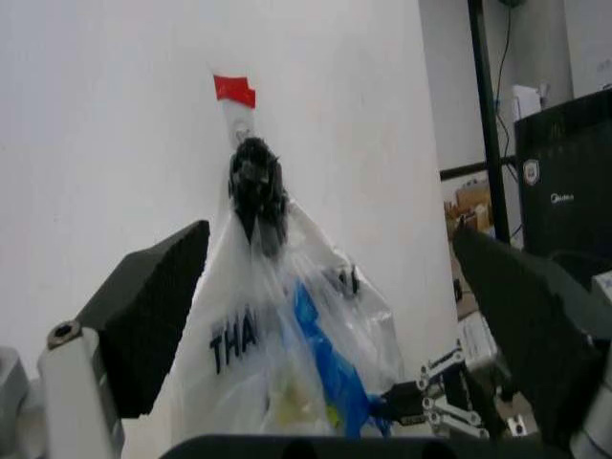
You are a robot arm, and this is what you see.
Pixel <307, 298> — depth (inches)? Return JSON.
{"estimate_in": 16.6}
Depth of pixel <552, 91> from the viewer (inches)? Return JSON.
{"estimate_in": 117.6}
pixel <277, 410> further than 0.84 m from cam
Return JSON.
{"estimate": false}
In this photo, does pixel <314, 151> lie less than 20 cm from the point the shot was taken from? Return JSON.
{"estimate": false}
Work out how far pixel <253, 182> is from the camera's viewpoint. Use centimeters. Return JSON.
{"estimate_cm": 38.3}
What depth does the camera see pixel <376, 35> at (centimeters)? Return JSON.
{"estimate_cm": 62.2}
